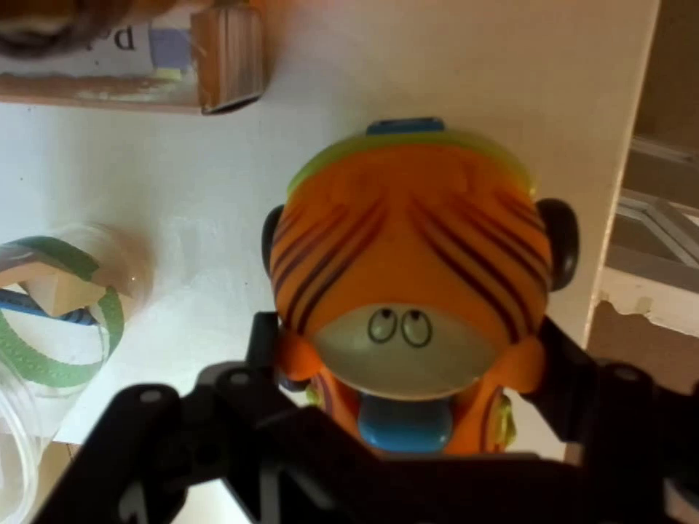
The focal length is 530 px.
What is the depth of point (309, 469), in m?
0.085
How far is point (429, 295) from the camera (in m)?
0.131
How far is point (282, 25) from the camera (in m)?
0.189
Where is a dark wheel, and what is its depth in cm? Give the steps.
Pixel: (561, 244)
Edges: (554, 199), (569, 284)
Size in the image = sqrt((569 - 554)^2 + (284 - 199)^2) = 86 px
True size ≈ 2.6 cm
Distance = focal length * true size / size in the image = 530 * 2.6 / 86 = 16.0 cm
